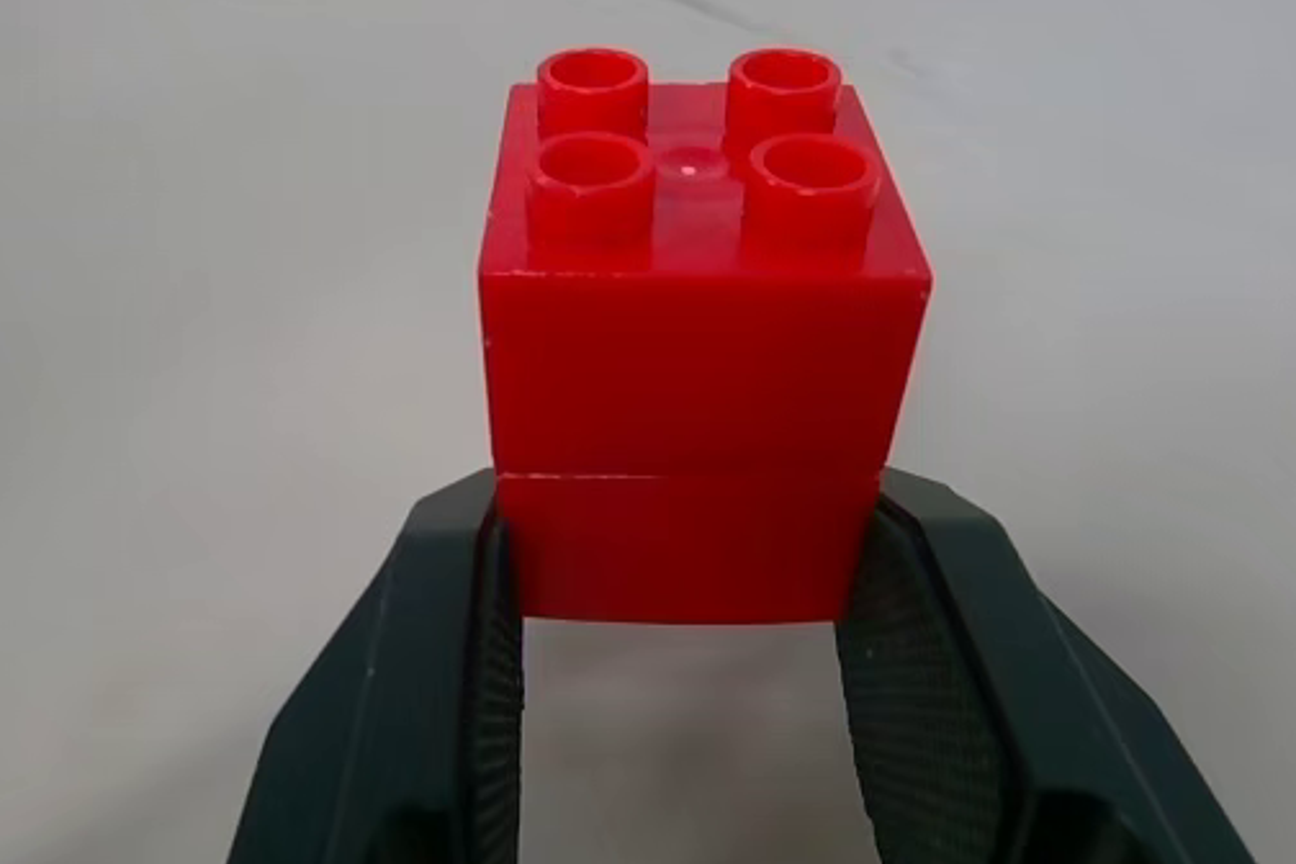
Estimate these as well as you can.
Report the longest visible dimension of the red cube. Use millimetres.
48 mm

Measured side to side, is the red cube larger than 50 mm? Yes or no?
No

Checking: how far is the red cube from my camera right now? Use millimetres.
71 mm

